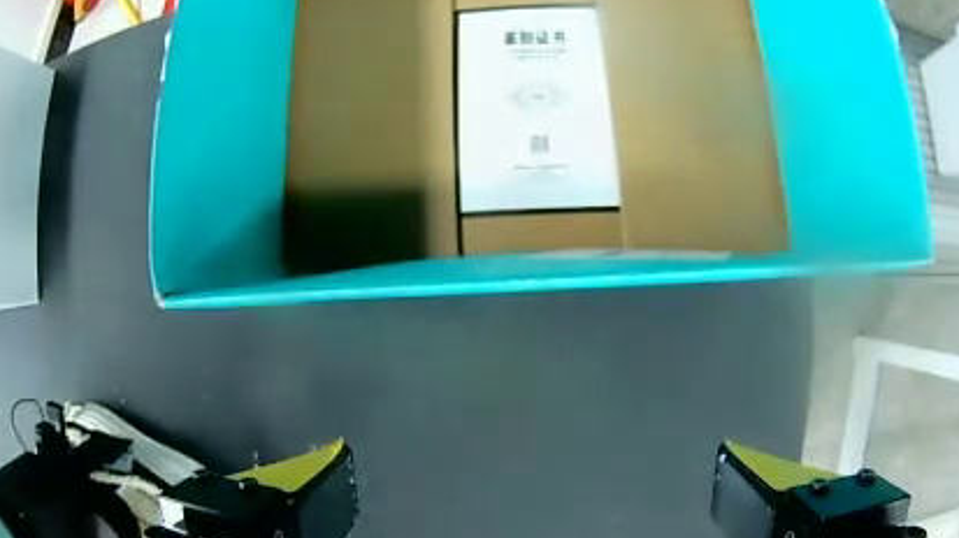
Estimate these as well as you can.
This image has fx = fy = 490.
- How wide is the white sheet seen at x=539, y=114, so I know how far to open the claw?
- Close to 113 millimeters.
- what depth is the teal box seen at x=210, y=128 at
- About 237 millimeters from the camera.
